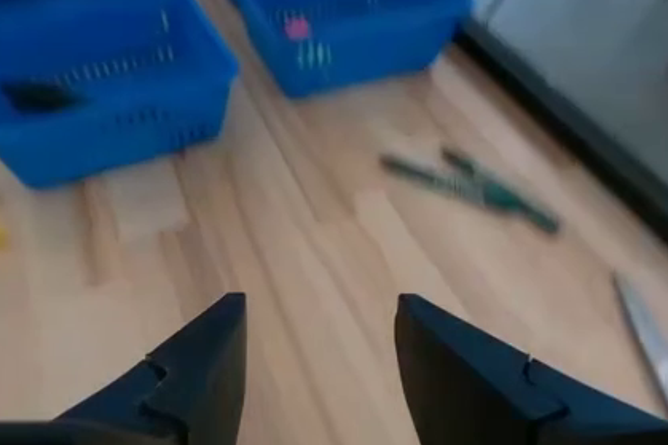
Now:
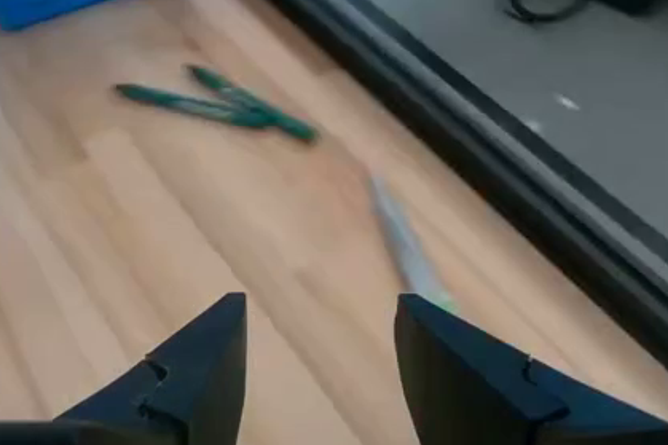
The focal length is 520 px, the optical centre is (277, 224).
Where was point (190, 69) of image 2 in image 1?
[440, 147]
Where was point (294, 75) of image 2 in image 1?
[534, 166]
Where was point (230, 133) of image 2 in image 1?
[477, 212]
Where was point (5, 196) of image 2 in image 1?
[291, 234]
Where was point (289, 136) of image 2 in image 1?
[532, 225]
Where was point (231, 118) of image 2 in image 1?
[478, 198]
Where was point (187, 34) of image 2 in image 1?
[437, 118]
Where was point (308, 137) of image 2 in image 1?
[551, 228]
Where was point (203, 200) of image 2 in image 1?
[455, 265]
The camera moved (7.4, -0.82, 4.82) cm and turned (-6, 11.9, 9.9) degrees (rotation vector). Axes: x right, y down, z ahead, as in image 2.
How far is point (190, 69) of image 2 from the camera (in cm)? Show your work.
In image 1: (440, 147)
Lens distortion: small
Corrected for the turn = (440, 147) rotated by (6, -11.9, -9.9) degrees = (310, 77)
Disparity in x = 310 − 190 = 120 px
Pixels from centre = 310 − 277 = 33 px
Depth = (focal length × move right − pixels from centre × move ahead) / disparity = (520 × 7.4 − 33 × 4.82) / 120 = (3848 − 159.06) / 120 = 3688.94 / 120 = 30.7 cm
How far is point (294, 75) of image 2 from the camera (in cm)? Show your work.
In image 1: (534, 166)
Lens distortion: small
Corrected for the turn = (534, 166) rotated by (6, -11.9, -9.9) degrees = (397, 84)
Disparity in x = 397 − 294 = 103 px
Pixels from centre = 397 − 277 = 120 px
Depth = (focal length × move right − pixels from centre × move ahead) / disparity = (520 × 7.4 − 120 × 4.82) / 103 = (3848 − 578.4) / 103 = 3269.6 / 103 = 31.7 cm
